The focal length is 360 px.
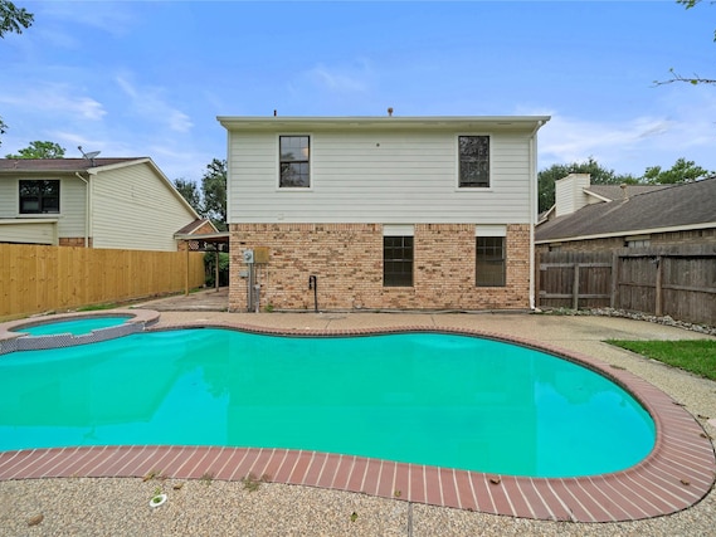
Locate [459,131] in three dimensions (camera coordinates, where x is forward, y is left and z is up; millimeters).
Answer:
(10755, -3062, 4144)

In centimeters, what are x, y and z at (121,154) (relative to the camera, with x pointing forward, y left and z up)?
(2074, 1370, 665)

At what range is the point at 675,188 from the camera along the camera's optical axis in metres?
14.4

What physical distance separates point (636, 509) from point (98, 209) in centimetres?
1796

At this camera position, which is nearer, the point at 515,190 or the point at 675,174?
the point at 515,190

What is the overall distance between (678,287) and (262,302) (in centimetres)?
1098

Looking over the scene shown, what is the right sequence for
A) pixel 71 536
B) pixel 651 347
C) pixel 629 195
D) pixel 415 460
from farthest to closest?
1. pixel 629 195
2. pixel 651 347
3. pixel 415 460
4. pixel 71 536

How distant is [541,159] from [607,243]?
3398 cm

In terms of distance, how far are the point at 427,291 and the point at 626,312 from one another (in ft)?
18.4

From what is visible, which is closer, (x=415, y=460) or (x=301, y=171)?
(x=415, y=460)

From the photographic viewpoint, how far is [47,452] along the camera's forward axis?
301 centimetres

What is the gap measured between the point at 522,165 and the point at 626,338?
5.71 m

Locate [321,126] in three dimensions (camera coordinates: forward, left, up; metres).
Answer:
(10.49, 1.08, 4.18)

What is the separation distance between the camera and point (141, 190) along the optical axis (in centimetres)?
1740

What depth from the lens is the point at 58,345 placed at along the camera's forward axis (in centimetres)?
719

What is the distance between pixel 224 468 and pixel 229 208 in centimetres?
917

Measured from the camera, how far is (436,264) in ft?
35.4

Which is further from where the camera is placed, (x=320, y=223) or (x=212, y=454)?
(x=320, y=223)

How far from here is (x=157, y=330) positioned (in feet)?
27.7

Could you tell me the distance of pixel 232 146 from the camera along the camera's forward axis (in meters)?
10.7

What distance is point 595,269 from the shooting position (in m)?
10.7

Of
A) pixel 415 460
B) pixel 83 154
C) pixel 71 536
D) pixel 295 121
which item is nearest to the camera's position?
pixel 71 536

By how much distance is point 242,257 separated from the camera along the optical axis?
424 inches
